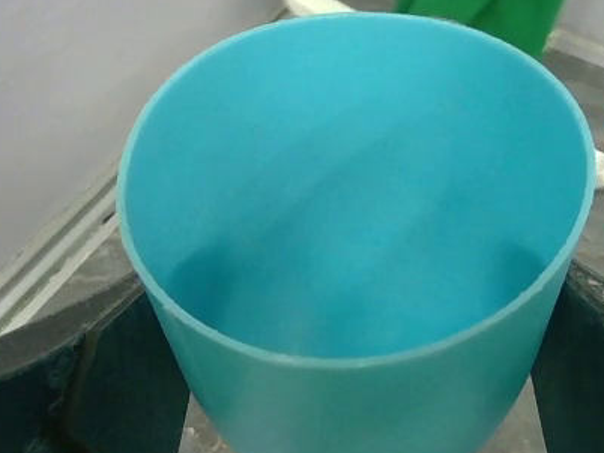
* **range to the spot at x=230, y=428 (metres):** 0.109
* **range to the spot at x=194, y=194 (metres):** 0.128
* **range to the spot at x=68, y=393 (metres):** 0.080
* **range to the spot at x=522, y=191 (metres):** 0.122
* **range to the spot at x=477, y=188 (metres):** 0.136
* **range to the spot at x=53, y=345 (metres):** 0.090
